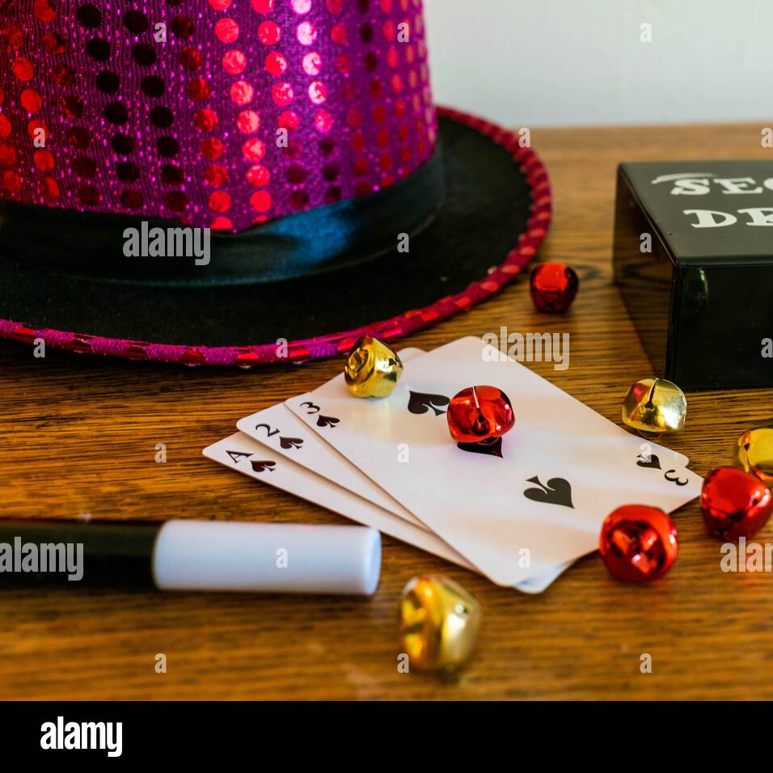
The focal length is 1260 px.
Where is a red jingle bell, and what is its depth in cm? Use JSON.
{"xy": [638, 542], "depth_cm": 29.5}
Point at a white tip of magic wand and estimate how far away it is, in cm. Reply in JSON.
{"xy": [267, 559], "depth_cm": 29.0}
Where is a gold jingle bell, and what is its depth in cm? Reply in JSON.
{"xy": [437, 623], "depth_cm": 27.0}
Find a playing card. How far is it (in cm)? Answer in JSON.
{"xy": [507, 476], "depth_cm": 33.2}
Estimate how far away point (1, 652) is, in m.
0.281
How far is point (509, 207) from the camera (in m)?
0.480
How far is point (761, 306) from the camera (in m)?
0.364
